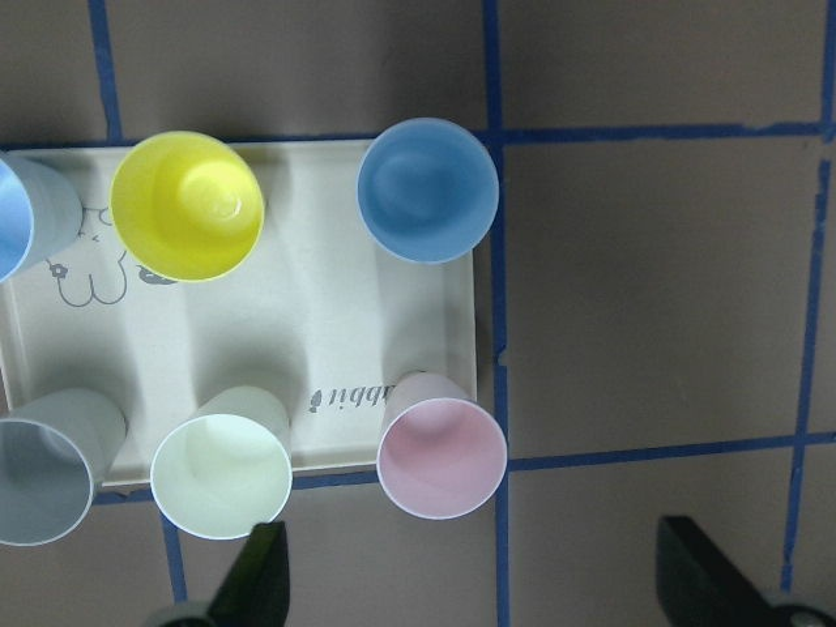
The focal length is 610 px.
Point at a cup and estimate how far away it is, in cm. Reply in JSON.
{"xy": [56, 427], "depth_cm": 29.5}
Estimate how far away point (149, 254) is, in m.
0.314
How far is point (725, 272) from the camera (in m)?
0.401
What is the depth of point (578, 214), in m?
0.380
